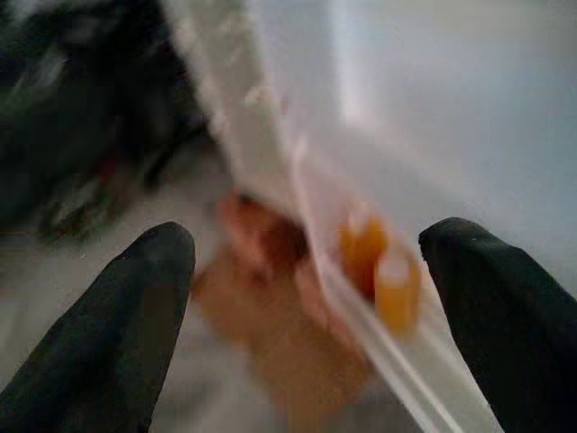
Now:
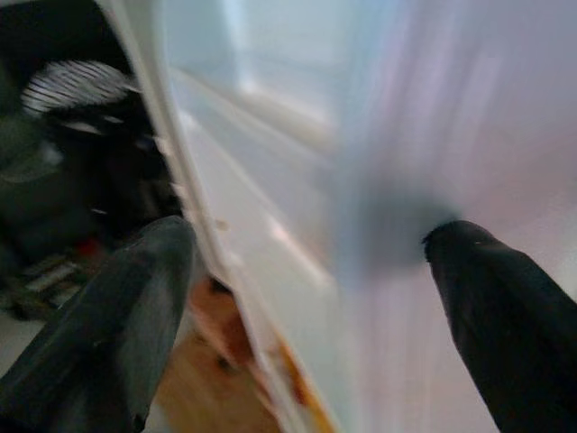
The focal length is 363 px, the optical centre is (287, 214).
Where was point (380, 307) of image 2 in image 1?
out of view
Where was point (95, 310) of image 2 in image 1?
on the gripper
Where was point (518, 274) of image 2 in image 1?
on the gripper
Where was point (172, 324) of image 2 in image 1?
on the gripper
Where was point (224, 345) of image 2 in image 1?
[263, 255]
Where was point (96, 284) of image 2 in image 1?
on the gripper
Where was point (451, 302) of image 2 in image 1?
on the gripper
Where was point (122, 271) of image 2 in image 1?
on the gripper
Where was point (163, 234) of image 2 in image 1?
on the gripper
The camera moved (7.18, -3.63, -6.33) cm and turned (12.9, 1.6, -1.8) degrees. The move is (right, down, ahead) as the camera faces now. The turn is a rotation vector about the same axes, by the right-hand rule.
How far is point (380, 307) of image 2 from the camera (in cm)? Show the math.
Match in image 1: out of view, so can't triangulate
Estimated depth ≈ 11.4 cm
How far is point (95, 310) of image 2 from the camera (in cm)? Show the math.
Match in image 1: it moves with the camera, so can't triangulate
Estimated depth ≈ 6.1 cm
